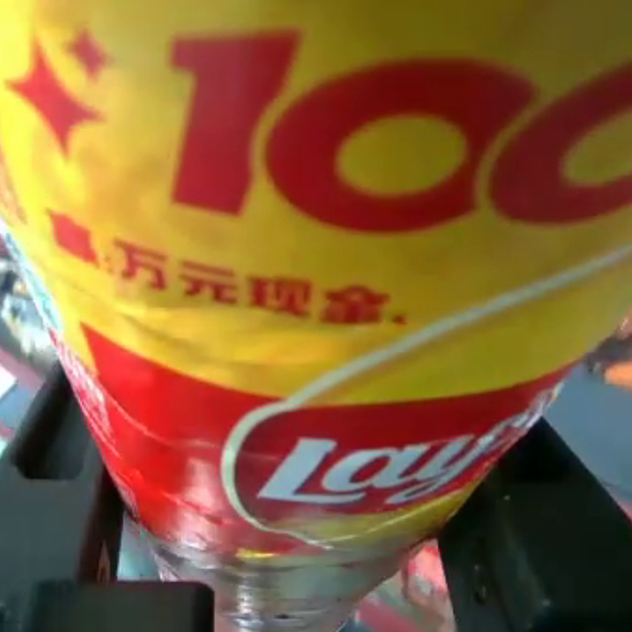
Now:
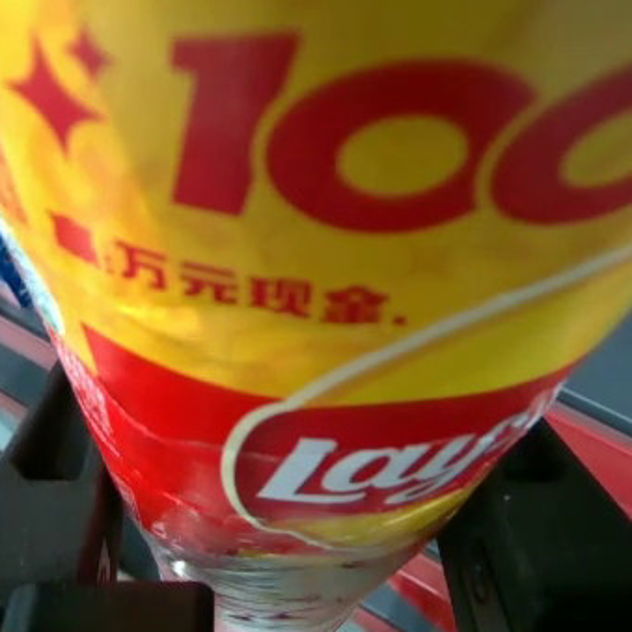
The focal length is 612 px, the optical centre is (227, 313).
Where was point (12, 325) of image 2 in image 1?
hidden
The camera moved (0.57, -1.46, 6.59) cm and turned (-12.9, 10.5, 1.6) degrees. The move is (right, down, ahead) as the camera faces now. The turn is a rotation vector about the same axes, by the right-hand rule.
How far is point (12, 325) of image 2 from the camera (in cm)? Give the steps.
Same point in image 1: hidden, so can't triangulate
Estimated depth ≈ 75.6 cm
